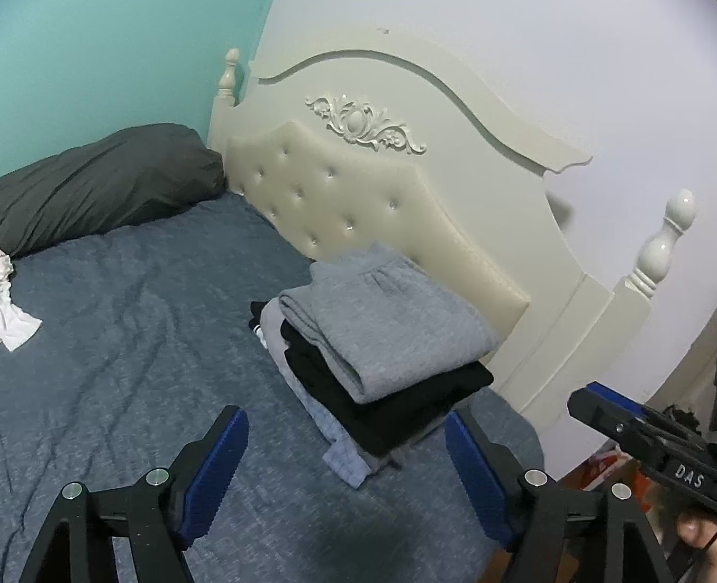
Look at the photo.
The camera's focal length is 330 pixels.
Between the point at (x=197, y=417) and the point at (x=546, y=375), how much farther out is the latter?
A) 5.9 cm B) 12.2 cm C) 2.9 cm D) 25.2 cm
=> B
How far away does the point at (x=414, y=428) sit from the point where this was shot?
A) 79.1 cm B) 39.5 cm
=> B
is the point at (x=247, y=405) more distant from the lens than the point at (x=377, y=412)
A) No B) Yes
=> B
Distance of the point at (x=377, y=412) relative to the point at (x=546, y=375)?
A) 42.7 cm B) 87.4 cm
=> A
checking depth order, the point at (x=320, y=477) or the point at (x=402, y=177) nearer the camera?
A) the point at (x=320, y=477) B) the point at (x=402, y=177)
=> A
